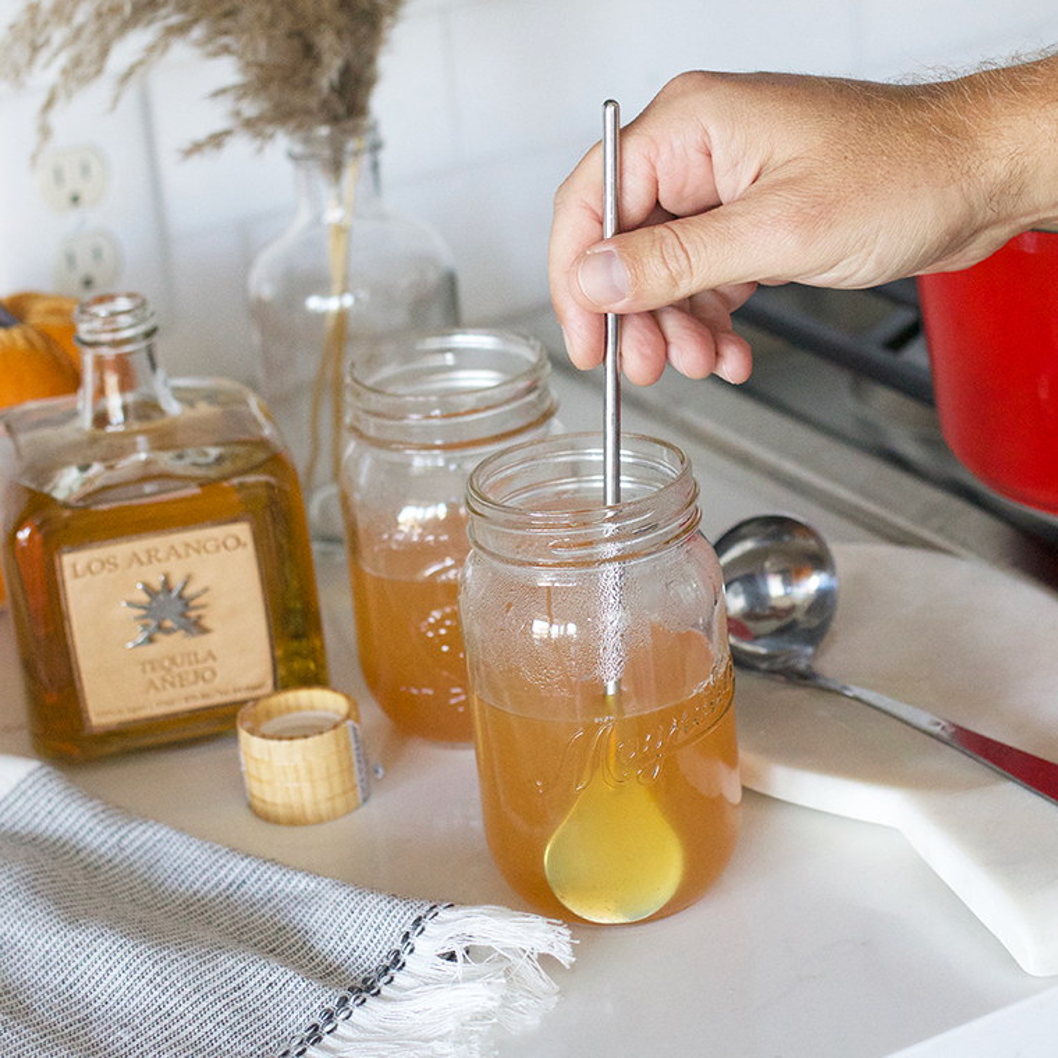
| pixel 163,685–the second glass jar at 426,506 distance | 110 mm |
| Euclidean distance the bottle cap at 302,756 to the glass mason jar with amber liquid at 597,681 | 118 mm |
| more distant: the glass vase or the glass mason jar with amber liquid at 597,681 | the glass vase |
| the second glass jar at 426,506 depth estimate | 692 mm |
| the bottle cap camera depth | 659 mm |
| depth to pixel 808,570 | 711 mm |
